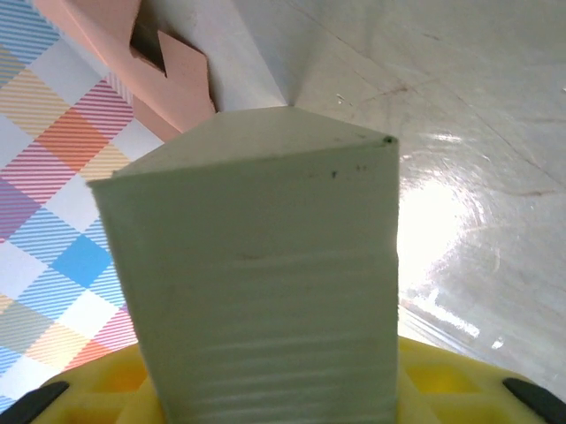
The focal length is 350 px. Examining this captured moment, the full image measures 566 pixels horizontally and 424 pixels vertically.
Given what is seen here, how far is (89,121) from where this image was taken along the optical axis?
2.161ft

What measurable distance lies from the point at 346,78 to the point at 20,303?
795 mm

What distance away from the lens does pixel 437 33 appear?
9.0 centimetres

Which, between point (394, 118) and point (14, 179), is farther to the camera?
point (14, 179)

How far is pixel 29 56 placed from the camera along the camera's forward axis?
592 millimetres

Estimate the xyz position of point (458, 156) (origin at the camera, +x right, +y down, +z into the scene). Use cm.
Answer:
(6.4, -2.0, 12.3)

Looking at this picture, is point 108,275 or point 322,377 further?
point 108,275

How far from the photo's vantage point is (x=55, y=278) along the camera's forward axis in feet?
2.280

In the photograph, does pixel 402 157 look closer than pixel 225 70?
Yes

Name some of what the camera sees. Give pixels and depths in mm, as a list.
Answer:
- green box [256, 283]: 52 mm

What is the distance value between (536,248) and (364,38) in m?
0.103

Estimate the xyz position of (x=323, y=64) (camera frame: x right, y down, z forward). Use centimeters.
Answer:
(1.7, -5.8, 13.5)

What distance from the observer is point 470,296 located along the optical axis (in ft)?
0.719

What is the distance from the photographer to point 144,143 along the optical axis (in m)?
0.717

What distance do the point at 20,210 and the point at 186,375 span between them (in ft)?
2.445

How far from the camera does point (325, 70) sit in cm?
13.8

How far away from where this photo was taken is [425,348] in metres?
0.075

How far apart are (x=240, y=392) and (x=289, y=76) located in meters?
0.139
